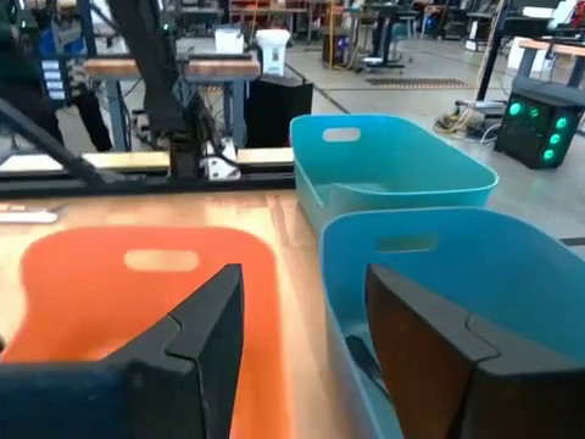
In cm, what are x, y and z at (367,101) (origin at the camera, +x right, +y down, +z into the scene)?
(73.7, -117.0, 400.0)

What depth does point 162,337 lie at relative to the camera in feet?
0.21

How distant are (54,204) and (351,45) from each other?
5211mm

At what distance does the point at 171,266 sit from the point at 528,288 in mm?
296

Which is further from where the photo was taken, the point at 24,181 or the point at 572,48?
the point at 572,48

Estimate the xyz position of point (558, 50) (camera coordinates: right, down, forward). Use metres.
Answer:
(1.982, -1.261, 3.094)

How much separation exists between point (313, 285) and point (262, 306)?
0.13 meters

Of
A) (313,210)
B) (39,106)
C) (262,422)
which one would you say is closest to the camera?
(262,422)

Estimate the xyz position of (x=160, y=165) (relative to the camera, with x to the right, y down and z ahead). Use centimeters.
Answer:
(-22.2, -9.1, 64.7)

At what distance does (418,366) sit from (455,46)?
6545 mm

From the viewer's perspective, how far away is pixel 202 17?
2.28m

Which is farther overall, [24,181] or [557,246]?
[24,181]

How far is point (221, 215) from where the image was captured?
56.4 cm

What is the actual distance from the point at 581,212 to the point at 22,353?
2965 millimetres

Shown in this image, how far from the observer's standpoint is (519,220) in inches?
13.59

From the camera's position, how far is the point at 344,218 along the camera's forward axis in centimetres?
33.3

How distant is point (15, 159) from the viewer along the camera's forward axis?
0.68 metres

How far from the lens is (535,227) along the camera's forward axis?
335mm

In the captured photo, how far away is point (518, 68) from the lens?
347.9 centimetres

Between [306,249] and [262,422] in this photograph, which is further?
[306,249]

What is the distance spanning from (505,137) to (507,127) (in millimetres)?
77

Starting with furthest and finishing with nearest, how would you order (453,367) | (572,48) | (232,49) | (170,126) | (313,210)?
(572,48), (232,49), (170,126), (313,210), (453,367)

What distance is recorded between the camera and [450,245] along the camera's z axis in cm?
37.1
